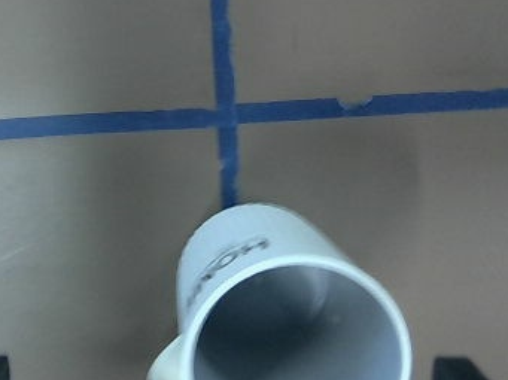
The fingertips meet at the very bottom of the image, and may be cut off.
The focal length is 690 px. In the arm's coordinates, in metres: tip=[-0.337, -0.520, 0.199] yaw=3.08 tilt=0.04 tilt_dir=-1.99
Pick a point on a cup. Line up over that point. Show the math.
Cup: pixel (325, 347)
Going straight down, the gripper lands at: (185, 213)
Gap right in the image ≈ 0.062 m
Gap up in the image ≈ -0.057 m
Image right, in the arm's axes = (cos(yaw), sin(yaw)) = (cos(3.08), sin(3.08)) = (-0.998, 0.062)
Image up, in the arm's axes = (-sin(yaw), cos(yaw)) = (-0.062, -0.998)
Move = gap right × image right + gap up × image up = 0.062 × (-0.998, 0.062) + (-0.057) × (-0.062, -0.998) = (-0.058, 0.061) m
Target = tip + move = (-0.337, -0.520) + (-0.058, 0.061) = (-0.395, -0.459) m
Length of the move = √((-0.058)² + 0.061²) = 0.084 m
Lined up already (within 0.02 m)? 0.084 ≥ 0.02, so no
